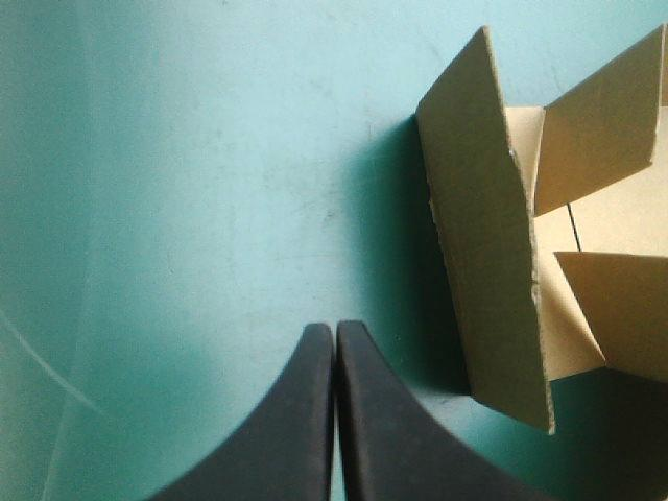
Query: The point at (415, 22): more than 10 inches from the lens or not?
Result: yes
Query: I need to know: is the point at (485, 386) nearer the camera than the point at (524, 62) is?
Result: yes
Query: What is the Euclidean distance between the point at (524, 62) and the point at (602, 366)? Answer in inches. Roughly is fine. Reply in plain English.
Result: ~9 inches
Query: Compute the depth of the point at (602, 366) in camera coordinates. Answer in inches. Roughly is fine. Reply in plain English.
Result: Estimated at 13 inches.
